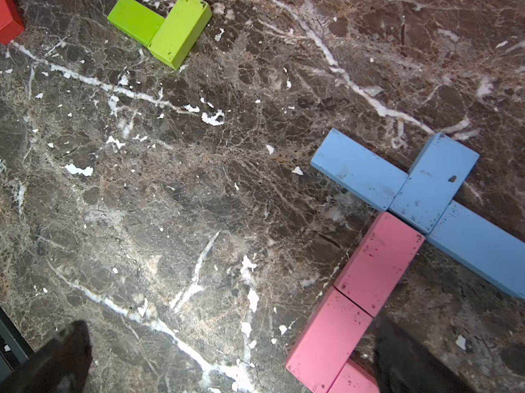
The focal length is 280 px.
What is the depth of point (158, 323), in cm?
22.9
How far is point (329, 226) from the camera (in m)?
0.21
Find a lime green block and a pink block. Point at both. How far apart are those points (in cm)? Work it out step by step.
Lime green block: at (176, 36), depth: about 25.2 cm
Pink block: at (338, 324), depth: about 18.8 cm
Difference in the image plane: about 24.0 cm
Depth difference = 25.2 - 18.8 = 6.4 cm
Straight-line distance = sqrt(difference in the image plane^2 + depth difference^2) = sqrt(24.0^2 + 6.4^2) = 24.8 cm
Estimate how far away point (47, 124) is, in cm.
28.6
